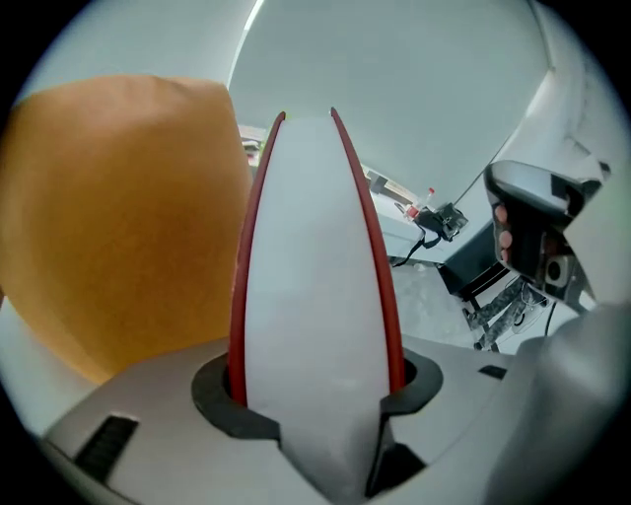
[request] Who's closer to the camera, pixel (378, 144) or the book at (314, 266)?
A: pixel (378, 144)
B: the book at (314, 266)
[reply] B: the book at (314, 266)
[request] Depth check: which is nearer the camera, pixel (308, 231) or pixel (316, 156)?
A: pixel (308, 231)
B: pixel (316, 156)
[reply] A: pixel (308, 231)
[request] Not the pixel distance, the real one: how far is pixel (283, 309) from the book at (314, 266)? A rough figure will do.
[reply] 2cm
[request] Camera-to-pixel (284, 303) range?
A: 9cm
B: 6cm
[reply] B: 6cm
